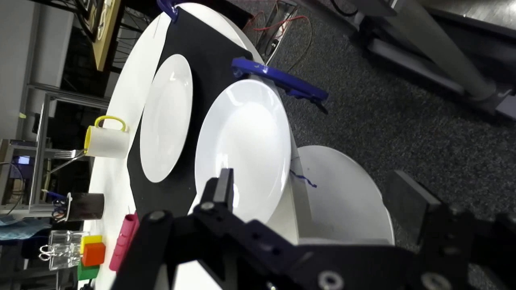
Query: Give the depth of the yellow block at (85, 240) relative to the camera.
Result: About 0.854m
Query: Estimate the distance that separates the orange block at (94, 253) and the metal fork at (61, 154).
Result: About 0.309m
